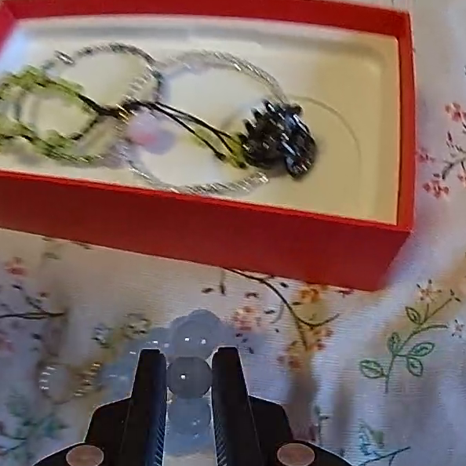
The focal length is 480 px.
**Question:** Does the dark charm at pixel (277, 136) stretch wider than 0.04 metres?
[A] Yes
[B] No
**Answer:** B

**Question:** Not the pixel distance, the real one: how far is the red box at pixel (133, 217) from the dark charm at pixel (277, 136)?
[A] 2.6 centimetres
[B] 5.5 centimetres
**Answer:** B

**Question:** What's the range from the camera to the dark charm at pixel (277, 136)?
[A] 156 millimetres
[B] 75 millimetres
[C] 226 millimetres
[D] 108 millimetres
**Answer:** A

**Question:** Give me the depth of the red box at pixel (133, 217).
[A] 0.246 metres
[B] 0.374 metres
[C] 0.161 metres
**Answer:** C

